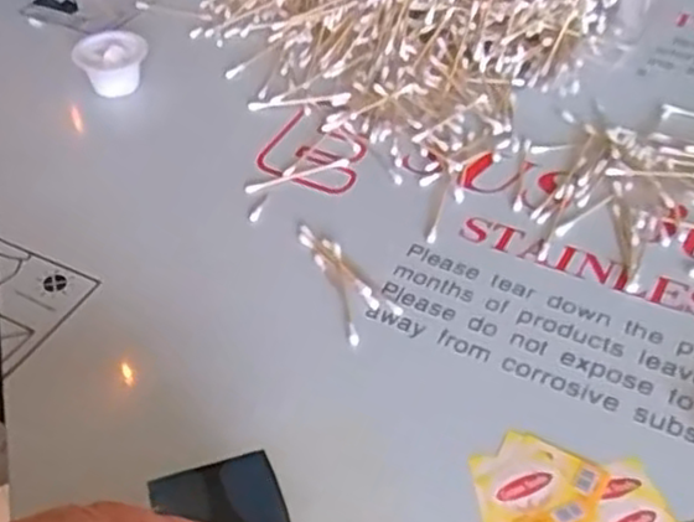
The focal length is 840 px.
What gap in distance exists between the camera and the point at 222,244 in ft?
1.713

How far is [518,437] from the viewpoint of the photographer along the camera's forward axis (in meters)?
0.420

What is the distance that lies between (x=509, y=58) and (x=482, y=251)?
0.635ft

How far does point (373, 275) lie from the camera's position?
1.616 ft

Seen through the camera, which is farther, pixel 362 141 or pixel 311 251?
pixel 362 141

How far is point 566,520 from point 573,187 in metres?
0.240

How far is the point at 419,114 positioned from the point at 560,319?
0.194 metres

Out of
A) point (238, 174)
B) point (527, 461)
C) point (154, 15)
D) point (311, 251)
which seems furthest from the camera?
point (154, 15)

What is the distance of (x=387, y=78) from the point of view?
2.072 ft

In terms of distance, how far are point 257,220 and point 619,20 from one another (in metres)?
0.304

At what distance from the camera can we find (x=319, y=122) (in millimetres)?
604

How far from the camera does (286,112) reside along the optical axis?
616 millimetres

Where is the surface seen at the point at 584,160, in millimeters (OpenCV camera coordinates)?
(155, -65, 574)

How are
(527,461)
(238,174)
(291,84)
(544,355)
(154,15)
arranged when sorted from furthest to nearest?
1. (154,15)
2. (291,84)
3. (238,174)
4. (544,355)
5. (527,461)

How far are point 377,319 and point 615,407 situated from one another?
5.20 inches

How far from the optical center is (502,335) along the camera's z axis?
0.470 meters

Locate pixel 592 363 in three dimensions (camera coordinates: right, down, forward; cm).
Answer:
(13.0, 5.5, 45.7)

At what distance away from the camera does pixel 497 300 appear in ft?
1.605

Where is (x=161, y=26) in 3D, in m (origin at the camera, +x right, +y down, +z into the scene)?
(-0.154, -0.194, 0.703)

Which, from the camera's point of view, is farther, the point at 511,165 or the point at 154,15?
the point at 154,15

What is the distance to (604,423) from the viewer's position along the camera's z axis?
0.431m

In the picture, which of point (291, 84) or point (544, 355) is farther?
point (291, 84)

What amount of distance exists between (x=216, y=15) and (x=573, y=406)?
1.460 feet
